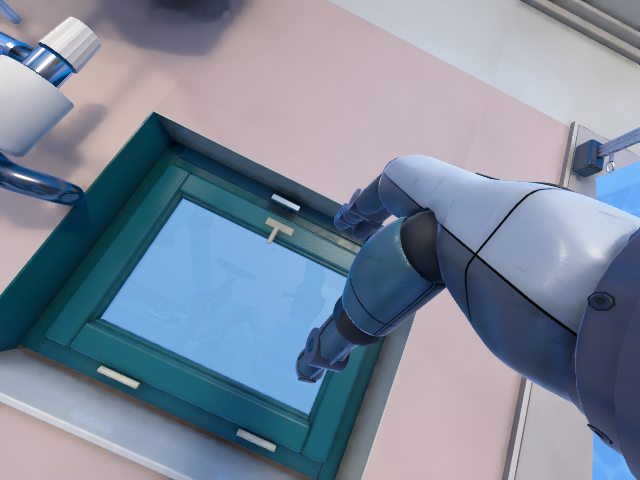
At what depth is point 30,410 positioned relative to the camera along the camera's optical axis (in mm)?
269

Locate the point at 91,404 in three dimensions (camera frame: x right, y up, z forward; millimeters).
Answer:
(-302, -218, 312)

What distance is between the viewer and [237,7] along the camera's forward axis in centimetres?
44.9

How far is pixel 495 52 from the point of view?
521 millimetres

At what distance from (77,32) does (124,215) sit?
24.8 cm

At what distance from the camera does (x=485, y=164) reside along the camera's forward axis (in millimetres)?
449

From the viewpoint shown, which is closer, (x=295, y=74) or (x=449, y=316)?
(x=449, y=316)

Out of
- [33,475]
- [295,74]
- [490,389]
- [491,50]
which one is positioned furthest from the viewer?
[491,50]

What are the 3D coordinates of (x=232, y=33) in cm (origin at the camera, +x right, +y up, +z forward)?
(-16.1, 38.1, 43.4)

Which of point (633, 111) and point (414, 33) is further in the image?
point (633, 111)

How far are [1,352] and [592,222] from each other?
23.42 inches

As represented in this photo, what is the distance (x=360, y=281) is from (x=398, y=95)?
18.84 inches

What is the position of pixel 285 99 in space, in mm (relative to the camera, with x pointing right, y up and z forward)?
(-61, 250, 419)

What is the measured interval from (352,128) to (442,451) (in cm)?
51.8

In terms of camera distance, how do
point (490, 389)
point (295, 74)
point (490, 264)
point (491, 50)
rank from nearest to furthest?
1. point (490, 264)
2. point (490, 389)
3. point (295, 74)
4. point (491, 50)

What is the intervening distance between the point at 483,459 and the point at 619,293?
17.79 inches

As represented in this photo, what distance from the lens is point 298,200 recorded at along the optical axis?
1.489 ft

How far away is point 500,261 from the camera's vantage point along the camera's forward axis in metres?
0.064

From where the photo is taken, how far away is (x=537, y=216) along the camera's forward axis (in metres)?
0.062

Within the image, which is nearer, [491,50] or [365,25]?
[365,25]

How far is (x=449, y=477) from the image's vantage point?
0.323 metres

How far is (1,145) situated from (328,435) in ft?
1.726

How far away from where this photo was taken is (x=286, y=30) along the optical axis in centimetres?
45.3
